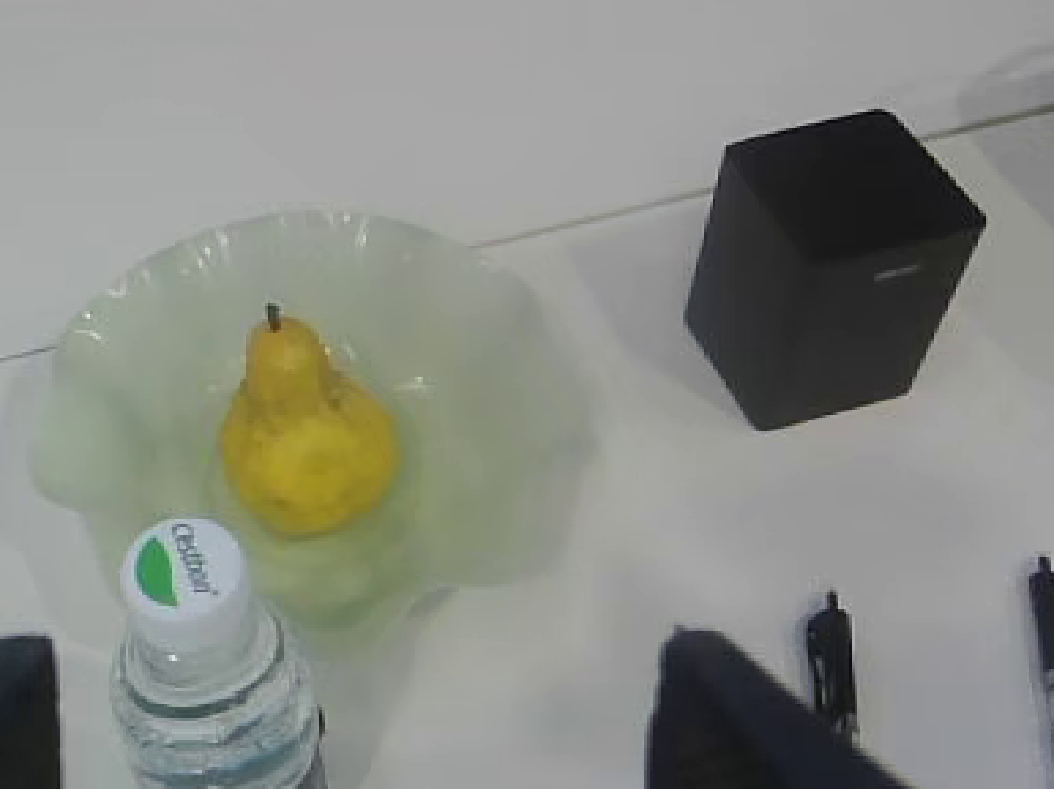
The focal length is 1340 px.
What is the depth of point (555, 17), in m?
0.774
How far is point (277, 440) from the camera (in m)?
0.511
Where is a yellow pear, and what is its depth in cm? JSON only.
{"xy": [307, 440], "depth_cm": 51.0}
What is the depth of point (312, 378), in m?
0.509
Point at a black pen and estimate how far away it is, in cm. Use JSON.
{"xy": [1052, 596], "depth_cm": 51.1}
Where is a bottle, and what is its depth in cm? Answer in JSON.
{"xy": [208, 692], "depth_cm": 35.2}
